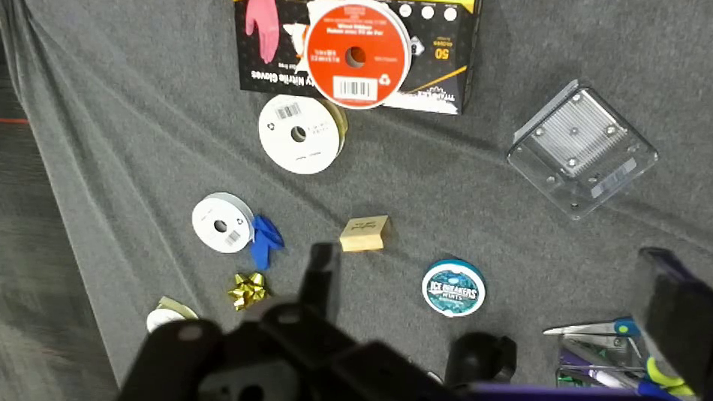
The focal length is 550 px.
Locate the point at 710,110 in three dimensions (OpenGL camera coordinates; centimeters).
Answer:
(34.9, 9.0, -52.5)

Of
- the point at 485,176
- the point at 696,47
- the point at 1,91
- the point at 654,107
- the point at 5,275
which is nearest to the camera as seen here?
the point at 696,47

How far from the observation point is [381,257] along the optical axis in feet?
2.352

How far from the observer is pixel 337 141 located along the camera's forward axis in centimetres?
64.3

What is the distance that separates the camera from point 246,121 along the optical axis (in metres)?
0.687

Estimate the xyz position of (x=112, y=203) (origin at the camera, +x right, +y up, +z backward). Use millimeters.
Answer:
(-347, -4, -811)

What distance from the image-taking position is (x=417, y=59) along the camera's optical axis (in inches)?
21.05

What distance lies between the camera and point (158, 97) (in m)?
0.708

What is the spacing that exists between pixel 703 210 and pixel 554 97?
20.4cm

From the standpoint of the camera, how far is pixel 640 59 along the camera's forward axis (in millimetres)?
523

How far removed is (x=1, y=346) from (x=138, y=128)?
6.688 feet

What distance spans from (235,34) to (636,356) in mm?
577

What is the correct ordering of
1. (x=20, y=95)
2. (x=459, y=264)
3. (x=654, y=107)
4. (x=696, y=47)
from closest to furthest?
(x=696, y=47), (x=654, y=107), (x=459, y=264), (x=20, y=95)

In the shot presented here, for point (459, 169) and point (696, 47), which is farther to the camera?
point (459, 169)

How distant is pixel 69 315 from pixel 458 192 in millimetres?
1910

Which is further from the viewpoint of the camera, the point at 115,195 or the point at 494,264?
the point at 115,195

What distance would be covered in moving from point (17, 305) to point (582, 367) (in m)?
2.158

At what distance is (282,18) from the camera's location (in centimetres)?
55.9

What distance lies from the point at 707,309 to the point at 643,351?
57.8 centimetres

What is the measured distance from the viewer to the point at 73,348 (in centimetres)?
217.2

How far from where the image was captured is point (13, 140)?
5.867 feet

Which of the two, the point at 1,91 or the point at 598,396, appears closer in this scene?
the point at 598,396

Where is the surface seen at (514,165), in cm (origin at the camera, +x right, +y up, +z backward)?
(17.6, 3.9, -60.5)
